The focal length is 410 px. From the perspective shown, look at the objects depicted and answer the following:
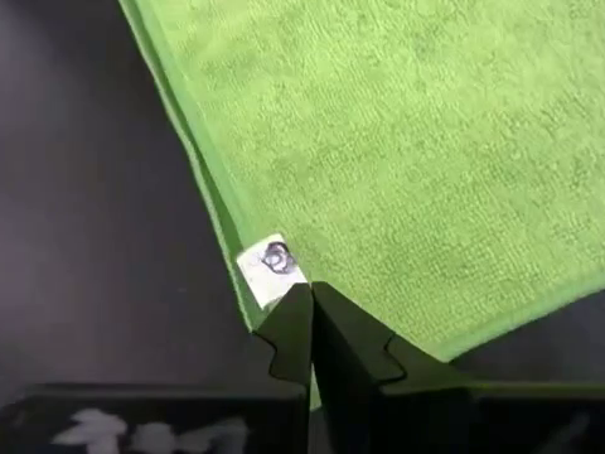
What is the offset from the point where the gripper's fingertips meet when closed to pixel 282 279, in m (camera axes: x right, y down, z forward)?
(-0.009, 0.001, 0.047)

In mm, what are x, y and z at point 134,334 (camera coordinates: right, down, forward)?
(-73, 47, 171)

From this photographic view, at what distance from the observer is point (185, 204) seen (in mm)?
173

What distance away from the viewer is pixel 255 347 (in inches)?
2.68

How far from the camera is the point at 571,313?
0.141 metres

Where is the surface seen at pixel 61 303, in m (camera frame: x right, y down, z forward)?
(-0.112, 0.035, 0.179)

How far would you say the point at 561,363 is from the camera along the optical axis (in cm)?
14.0

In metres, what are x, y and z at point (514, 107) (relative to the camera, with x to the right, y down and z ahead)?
(0.074, -0.042, 0.149)

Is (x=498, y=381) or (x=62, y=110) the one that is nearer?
(x=498, y=381)

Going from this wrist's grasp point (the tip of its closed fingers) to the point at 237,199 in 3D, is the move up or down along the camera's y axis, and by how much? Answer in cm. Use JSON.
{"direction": "up", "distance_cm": 3.0}

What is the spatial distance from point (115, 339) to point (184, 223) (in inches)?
2.35

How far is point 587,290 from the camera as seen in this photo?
0.457 ft

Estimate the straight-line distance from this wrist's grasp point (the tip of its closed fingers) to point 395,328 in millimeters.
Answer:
53

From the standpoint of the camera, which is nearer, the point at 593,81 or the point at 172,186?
the point at 593,81

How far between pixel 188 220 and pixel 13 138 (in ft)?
0.359

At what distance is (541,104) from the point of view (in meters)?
0.148

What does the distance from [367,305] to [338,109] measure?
0.077m

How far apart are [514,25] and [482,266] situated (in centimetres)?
8.8

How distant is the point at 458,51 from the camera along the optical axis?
156 mm

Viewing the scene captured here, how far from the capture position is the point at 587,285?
0.457 feet

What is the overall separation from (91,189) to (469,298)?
0.542 feet

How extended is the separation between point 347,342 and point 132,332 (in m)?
0.131

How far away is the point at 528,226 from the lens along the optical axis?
0.144m

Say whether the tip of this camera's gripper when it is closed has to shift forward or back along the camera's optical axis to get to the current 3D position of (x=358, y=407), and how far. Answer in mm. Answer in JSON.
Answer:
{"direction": "back", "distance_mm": 43}
